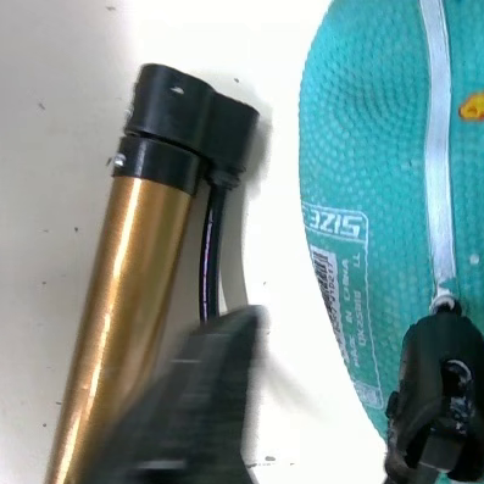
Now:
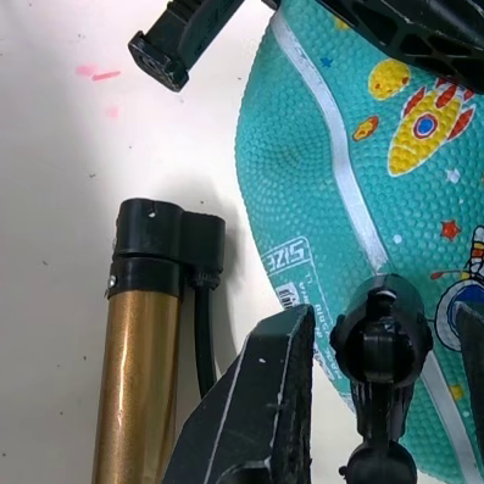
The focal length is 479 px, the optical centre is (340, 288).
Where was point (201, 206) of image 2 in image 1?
[235, 87]
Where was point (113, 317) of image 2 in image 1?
[115, 202]
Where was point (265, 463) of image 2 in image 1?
on the gripper
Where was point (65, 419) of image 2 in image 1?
[46, 291]
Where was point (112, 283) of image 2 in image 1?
[120, 163]
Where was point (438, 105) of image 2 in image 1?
out of view
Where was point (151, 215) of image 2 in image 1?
[177, 90]
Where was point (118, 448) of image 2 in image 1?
[102, 346]
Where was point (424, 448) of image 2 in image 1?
hidden
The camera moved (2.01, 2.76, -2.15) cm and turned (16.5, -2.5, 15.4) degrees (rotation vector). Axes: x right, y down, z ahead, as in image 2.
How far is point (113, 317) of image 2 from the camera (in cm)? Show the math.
Match in image 1: (115, 202)
Lens distortion: small
Corrected for the turn = (115, 202) rotated by (-16.5, 2.5, -15.4) degrees = (142, 399)
Disparity in y = 399 - 317 = 82 px
Pixels from centre = 399 - 288 = 111 px
Depth = (focal length * move down - pixels from centre * move ahead) / disparity = (479 * 2.76 - 111 * (-2.15)) / 82 = (1322.04 - (-238.65)) / 82 = 1560.69 / 82 = 19.0 cm
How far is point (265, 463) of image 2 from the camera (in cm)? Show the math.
Match in image 1: it moves with the camera, so can't triangulate
Estimated depth: about 5.9 cm
